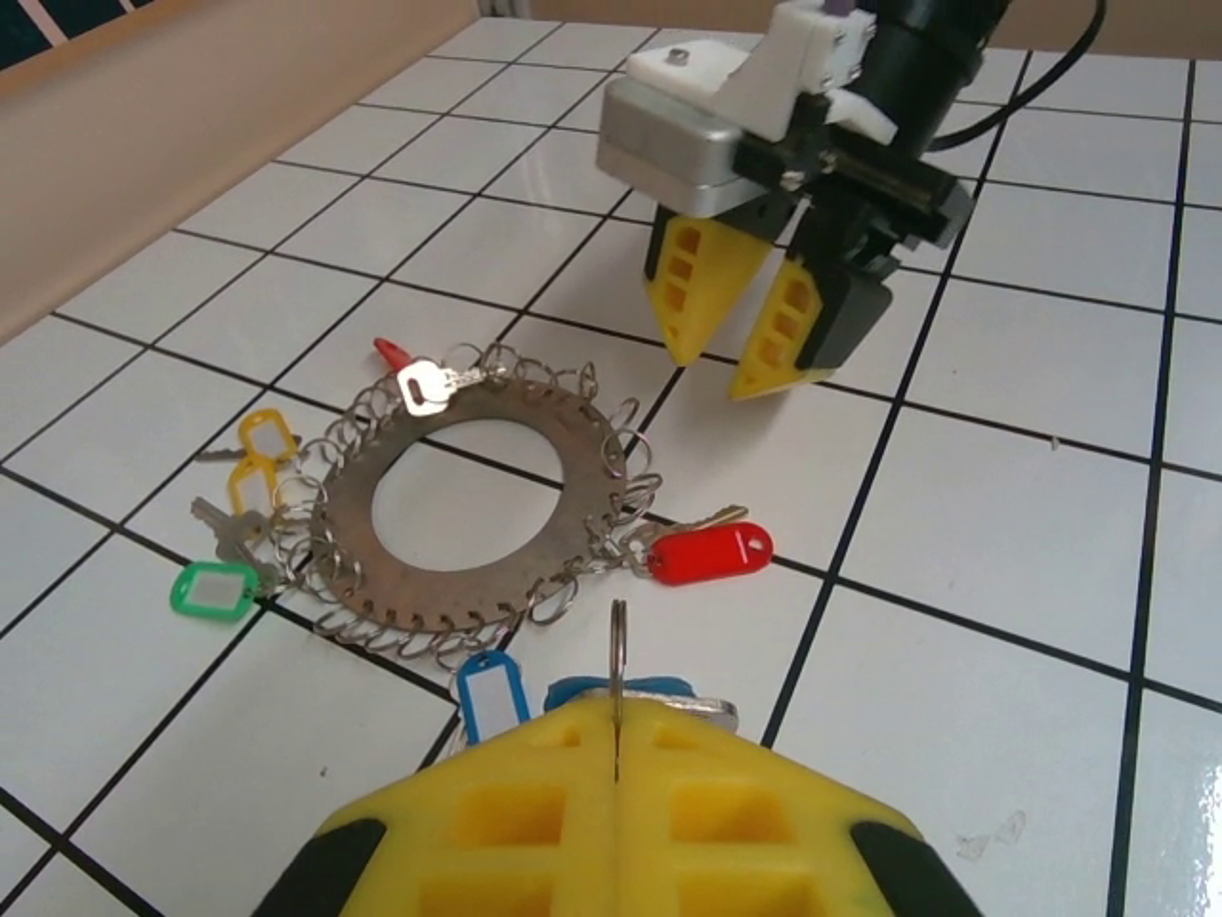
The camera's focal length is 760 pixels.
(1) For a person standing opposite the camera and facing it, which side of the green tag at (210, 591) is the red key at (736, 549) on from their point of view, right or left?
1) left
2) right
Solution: 1) left
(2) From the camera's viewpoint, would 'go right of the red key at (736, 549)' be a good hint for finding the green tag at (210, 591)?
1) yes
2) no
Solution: 2) no
